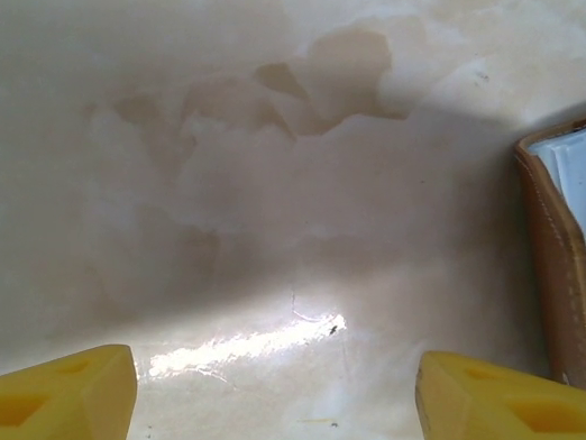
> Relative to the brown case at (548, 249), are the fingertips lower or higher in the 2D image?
lower
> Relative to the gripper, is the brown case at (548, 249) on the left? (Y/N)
N
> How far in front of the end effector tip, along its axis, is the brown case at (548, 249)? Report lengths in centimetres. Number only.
4.5
